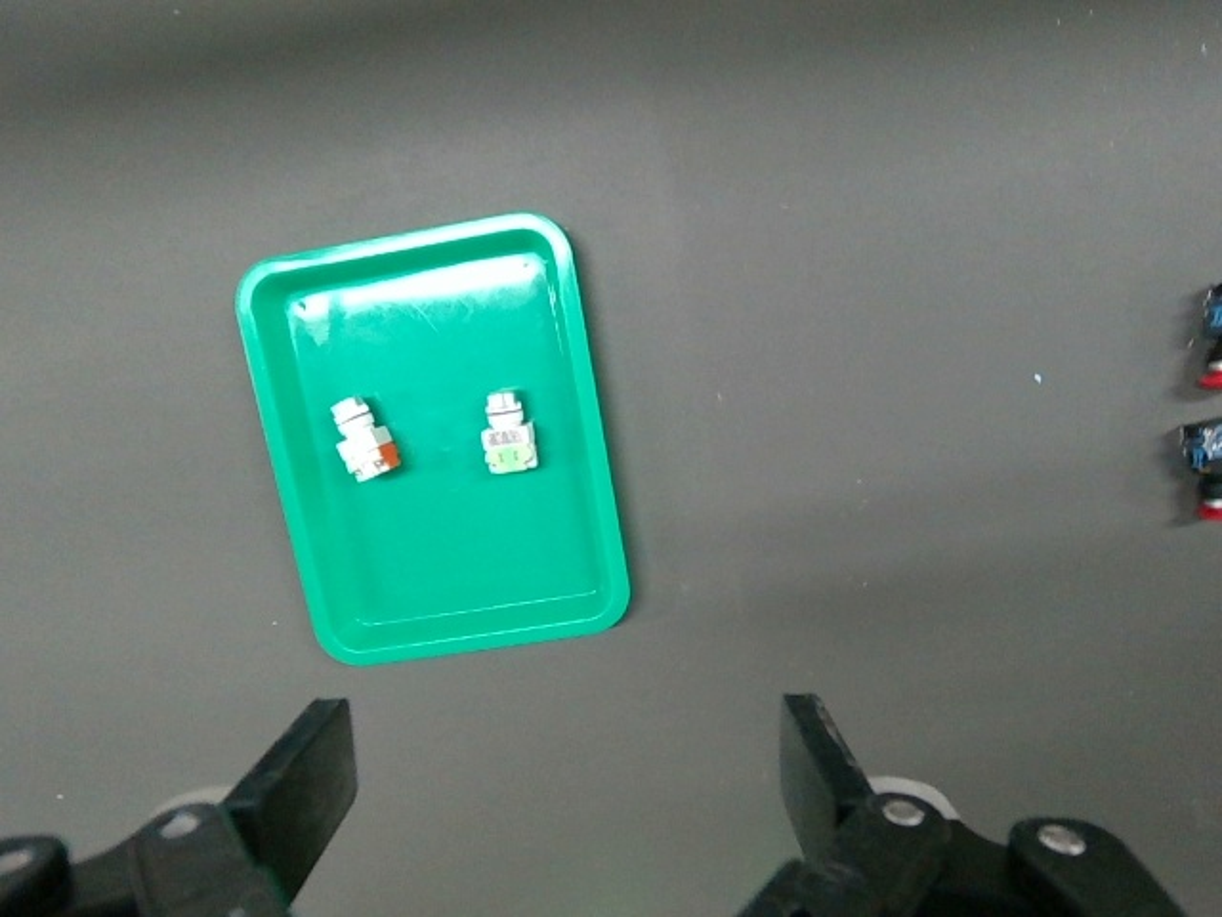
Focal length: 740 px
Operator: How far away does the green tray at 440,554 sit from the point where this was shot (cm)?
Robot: About 62.0 centimeters from the camera.
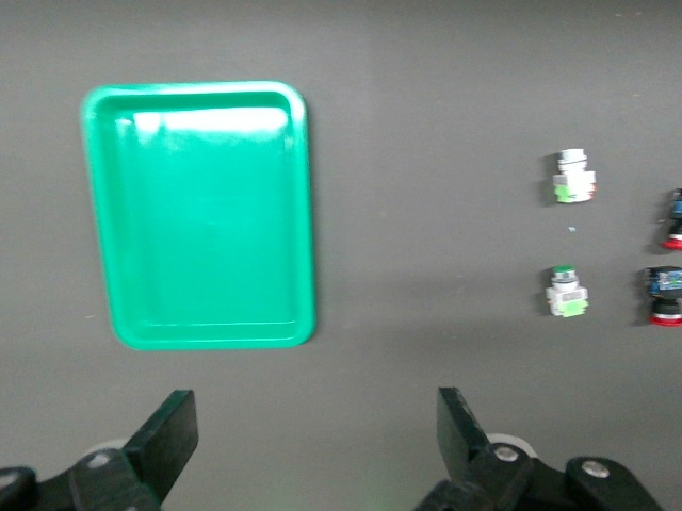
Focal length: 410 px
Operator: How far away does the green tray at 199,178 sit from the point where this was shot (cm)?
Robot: About 52.6 centimeters from the camera.
